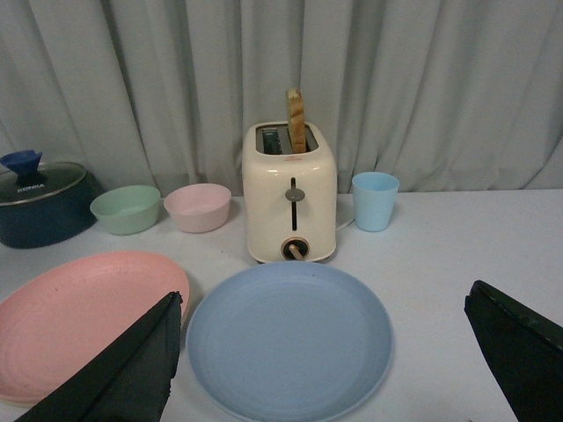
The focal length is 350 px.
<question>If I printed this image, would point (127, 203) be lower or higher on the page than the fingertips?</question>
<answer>Higher.</answer>
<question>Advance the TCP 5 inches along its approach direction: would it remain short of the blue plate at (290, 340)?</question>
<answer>Yes.</answer>
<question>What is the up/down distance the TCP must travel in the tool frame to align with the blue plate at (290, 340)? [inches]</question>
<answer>10.1 inches down.</answer>
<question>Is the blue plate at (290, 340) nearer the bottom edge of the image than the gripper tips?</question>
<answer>Yes.</answer>
